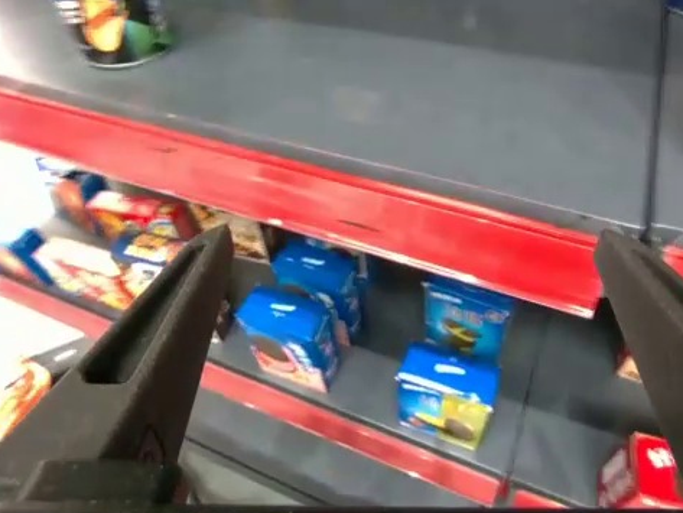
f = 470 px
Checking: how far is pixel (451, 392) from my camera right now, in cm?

Close to 46.9 centimetres.

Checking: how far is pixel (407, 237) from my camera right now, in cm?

Close to 25.6 centimetres.

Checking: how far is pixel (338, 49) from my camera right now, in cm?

Close to 33.5 centimetres.

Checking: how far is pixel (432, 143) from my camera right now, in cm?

Close to 26.0 centimetres.

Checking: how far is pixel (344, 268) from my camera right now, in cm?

Close to 56.4 centimetres.

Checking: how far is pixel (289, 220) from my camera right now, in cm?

Close to 28.7 centimetres.

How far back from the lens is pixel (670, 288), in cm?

Close to 9.5 centimetres.

